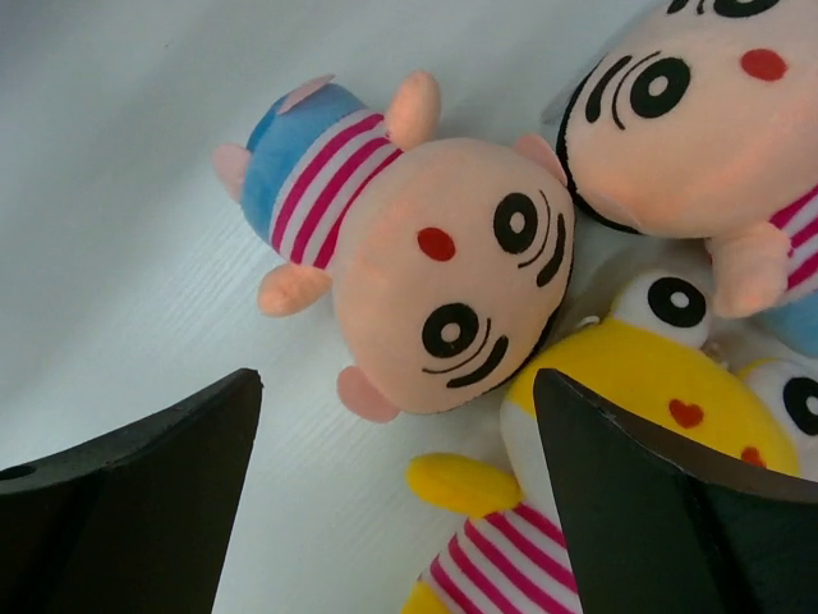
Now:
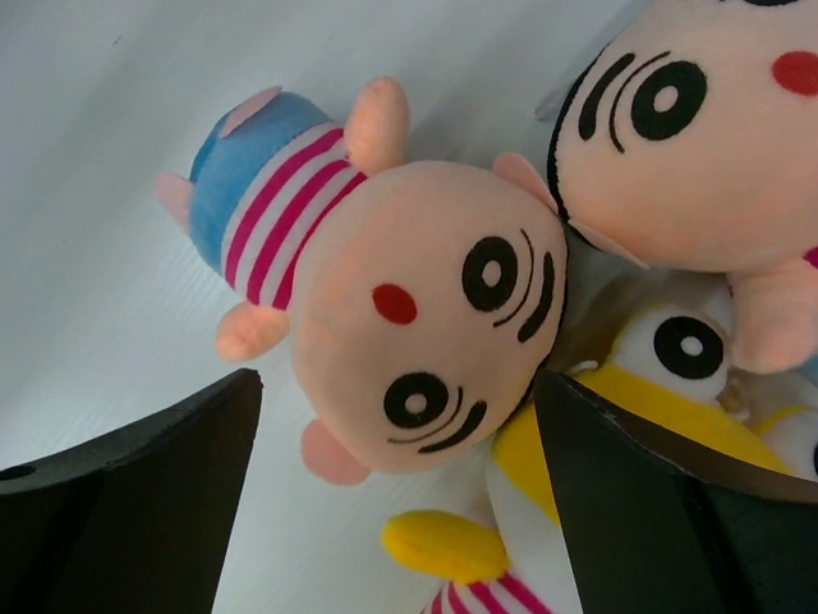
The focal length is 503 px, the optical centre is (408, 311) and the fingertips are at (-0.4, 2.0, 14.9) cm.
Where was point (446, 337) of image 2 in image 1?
[479, 273]
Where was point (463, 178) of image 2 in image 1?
[491, 149]
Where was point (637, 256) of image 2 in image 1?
[633, 218]
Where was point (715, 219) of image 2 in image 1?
[697, 181]
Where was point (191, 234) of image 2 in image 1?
[241, 201]
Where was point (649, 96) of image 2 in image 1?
[645, 85]
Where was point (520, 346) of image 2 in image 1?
[538, 289]
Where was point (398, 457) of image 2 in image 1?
[426, 395]
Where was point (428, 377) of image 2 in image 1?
[463, 308]
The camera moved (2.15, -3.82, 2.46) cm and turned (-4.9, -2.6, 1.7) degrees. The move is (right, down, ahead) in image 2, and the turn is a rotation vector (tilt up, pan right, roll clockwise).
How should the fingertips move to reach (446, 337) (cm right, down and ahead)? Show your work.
Same point in image 1: (479, 273)
Lens distortion: small
With the camera's turn undone = (479, 273) rotated by (4.9, 2.6, -1.7) degrees = (501, 226)
Parallax in y = 226 - 337 = -111 px
Pixels from centre = 226 - 311 = -85 px
Depth = (focal length × move down - pixels from centre × move ahead) / parallax = (503 × (-3.82) - (-85) × 2.46) / (-111) = (-1921.46 - (-209.1)) / (-111) = -1712.36 / (-111) = 15.4 cm
Right of the camera = (x - centre x) × depth / focal length = (446 - 408) × 15.4 / 503 = 1.2 cm
Down from the camera = (y - centre y) × depth / focal length = (337 - 311) × 15.4 / 503 = 0.8 cm
From the fingertips = (right, down, depth) - fingertips = (1.2, 0.8, 15.4) - (-0.4, 2.0, 14.9) = (1.6, -1.2, 0.5) cm
Between the fingers? maybe
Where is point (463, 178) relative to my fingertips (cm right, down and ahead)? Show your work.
Same point in image 1: (491, 149)
Lens distortion: small
With the camera's turn undone = (491, 149) rotated by (4.9, 2.6, -1.7) degrees = (512, 96)
Parallax in y = 96 - 178 = -82 px
Pixels from centre = 96 - 311 = -215 px
Depth = (focal length × move down - pixels from centre × move ahead) / parallax = (503 × (-3.82) - (-215) × 2.46) / (-82) = (-1921.46 - (-528.9)) / (-82) = -1392.56 / (-82) = 17.0 cm
Right of the camera = (x - centre x) × depth / focal length = (463 - 408) × 17.0 / 503 = 1.9 cm
Down from the camera = (y - centre y) × depth / focal length = (178 - 311) × 17.0 / 503 = -4.5 cm
From the fingertips = (right, down, depth) - fingertips = (1.9, -4.5, 17.0) - (-0.4, 2.0, 14.9) = (2.3, -6.5, 2.1) cm
Between the fingers? no
